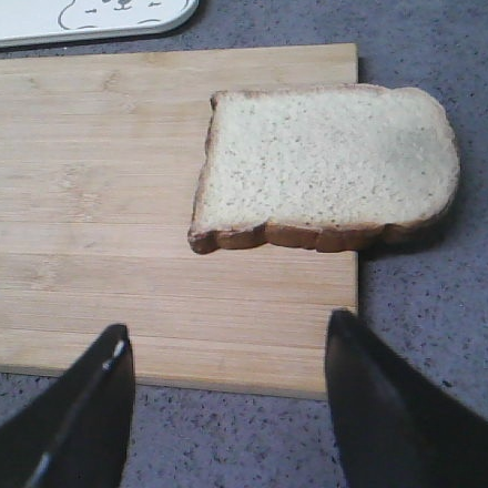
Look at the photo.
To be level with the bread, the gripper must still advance 0.182m.
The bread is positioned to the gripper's right.
